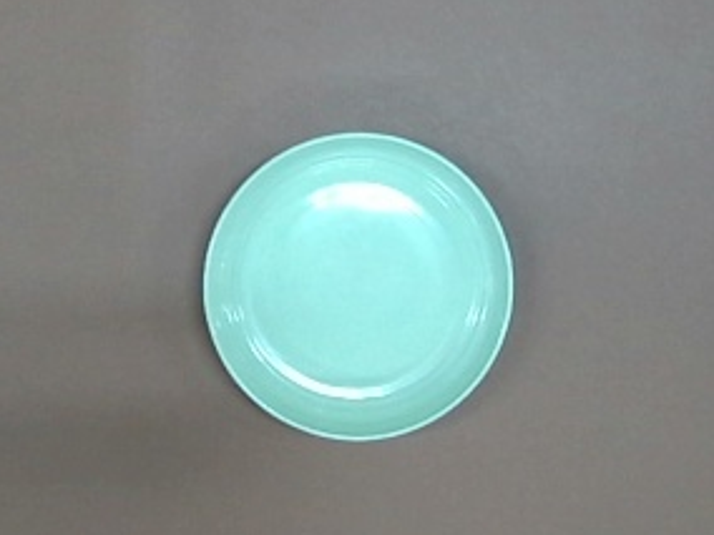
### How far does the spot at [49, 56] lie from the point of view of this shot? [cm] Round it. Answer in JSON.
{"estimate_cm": 62}

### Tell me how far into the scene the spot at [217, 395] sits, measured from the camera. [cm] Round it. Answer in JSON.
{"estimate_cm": 65}

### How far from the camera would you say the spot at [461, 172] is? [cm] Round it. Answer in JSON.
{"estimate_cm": 62}

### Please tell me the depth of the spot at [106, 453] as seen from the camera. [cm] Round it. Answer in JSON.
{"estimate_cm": 65}

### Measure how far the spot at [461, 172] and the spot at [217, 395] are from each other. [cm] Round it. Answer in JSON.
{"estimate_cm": 22}

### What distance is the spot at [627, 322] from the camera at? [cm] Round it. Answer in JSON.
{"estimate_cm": 66}

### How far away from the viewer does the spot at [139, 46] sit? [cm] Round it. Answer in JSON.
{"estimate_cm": 63}

